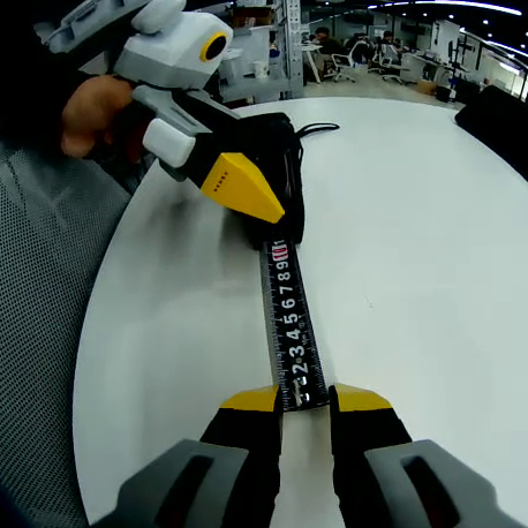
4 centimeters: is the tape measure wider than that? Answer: No
